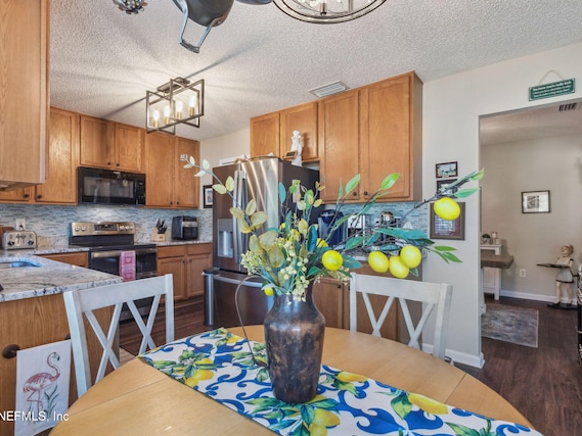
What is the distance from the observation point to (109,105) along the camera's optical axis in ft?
10.8

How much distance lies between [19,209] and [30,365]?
2961 mm

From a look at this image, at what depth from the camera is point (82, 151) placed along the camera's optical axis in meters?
3.57

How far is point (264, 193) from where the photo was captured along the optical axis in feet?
9.40

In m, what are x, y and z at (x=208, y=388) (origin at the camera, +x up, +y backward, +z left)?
(-0.45, -0.83, 0.22)

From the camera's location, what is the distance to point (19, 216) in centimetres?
339

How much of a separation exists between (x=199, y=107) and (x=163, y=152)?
2.26 meters

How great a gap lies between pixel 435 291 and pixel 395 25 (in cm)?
162

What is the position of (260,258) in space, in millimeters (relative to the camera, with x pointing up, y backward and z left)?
(-97, -756, 74)

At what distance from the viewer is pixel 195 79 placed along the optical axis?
268 centimetres

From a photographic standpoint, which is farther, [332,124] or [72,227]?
[72,227]

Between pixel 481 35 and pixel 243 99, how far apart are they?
6.61ft

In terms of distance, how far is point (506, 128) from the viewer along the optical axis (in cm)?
420

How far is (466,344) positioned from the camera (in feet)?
8.42

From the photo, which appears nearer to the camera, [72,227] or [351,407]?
[351,407]

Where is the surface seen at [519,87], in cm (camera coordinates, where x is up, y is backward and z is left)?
(96, -239, -168)

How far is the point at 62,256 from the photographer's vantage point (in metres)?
3.09

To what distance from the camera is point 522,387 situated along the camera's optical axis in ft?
7.29

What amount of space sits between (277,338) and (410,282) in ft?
2.53

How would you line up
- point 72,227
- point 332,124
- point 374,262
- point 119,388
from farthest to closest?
point 72,227 → point 332,124 → point 119,388 → point 374,262

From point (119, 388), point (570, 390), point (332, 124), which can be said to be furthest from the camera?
point (332, 124)

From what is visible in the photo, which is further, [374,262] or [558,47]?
[558,47]

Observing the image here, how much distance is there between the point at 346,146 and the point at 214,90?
1.33 metres
